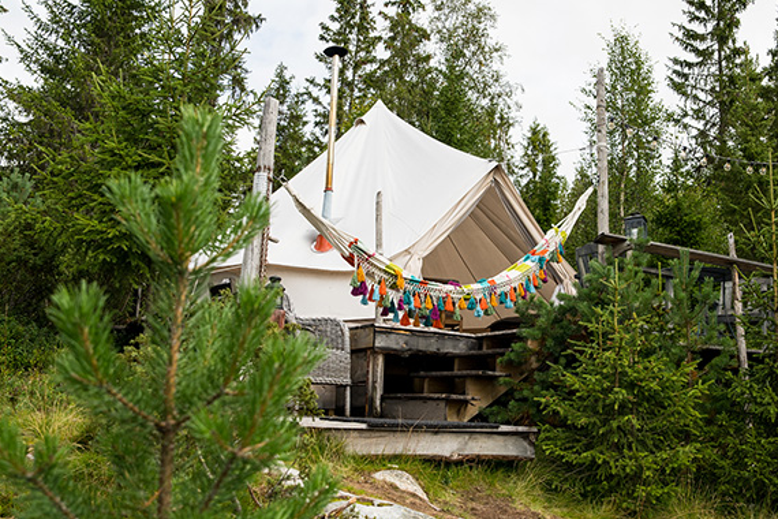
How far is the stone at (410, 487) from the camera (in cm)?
419.9
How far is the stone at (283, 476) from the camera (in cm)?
343.9
